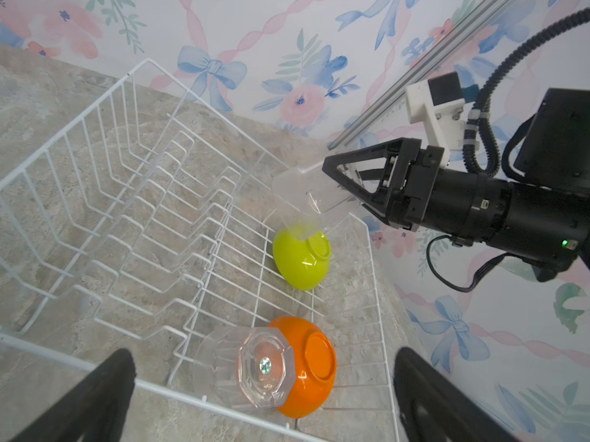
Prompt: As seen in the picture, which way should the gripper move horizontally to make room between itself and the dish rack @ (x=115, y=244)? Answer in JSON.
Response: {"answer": "right"}

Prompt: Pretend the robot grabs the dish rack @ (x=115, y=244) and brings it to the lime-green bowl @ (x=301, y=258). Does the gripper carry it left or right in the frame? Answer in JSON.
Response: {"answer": "right"}

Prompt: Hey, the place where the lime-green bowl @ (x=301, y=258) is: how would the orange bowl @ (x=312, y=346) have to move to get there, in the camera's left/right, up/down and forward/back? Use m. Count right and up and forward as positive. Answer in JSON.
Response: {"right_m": -0.002, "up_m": 0.090, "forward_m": 0.087}

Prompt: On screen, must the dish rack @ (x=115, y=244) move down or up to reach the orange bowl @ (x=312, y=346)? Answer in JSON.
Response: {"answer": "down"}

